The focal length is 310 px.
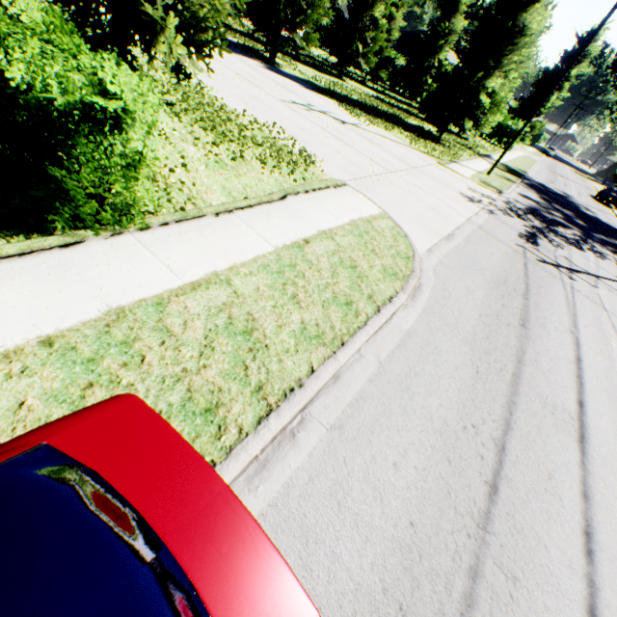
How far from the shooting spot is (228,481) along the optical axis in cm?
259

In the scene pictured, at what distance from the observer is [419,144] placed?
1780 centimetres

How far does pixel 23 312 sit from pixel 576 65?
3075 inches

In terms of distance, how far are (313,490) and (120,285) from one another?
302 centimetres

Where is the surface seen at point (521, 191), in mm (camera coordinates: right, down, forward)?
(13447, -7410, 19516)

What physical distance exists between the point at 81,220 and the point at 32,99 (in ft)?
4.93

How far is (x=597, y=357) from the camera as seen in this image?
6.88 meters

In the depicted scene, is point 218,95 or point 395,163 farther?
point 395,163

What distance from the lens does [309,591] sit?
236 cm

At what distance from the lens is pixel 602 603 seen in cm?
310

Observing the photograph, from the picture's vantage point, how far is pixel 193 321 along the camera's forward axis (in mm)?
3551

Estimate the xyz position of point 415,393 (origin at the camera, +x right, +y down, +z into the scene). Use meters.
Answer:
(1.44, 1.15, 4.18)

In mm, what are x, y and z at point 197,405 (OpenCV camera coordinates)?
(-1050, 913, 2908)

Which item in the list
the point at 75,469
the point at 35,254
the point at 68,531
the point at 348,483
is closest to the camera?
the point at 68,531

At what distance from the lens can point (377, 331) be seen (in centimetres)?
482

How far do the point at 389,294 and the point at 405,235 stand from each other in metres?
2.75

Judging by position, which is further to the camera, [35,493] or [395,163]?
[395,163]

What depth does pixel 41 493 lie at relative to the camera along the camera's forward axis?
1.25 metres

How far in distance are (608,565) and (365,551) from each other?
302 cm

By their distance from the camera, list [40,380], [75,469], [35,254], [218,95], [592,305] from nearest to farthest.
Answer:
[75,469]
[40,380]
[35,254]
[592,305]
[218,95]

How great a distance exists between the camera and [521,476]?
3.84 metres

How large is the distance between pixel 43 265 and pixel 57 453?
283 centimetres

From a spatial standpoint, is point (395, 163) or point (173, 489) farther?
point (395, 163)
